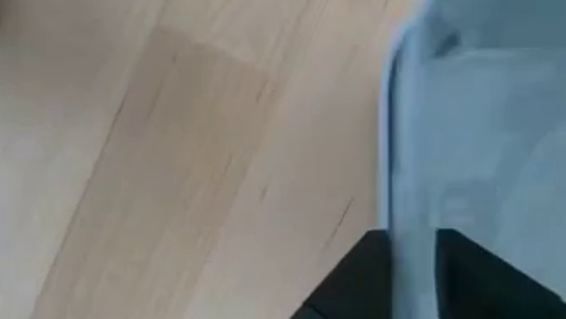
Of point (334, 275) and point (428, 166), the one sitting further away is point (428, 166).
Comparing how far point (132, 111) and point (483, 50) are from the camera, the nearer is point (483, 50).
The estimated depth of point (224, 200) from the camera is 18.8 cm.
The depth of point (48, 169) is 19.3 cm.
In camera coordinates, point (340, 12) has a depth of 18.3 cm.
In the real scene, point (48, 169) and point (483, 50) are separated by 14.3 cm, point to point.
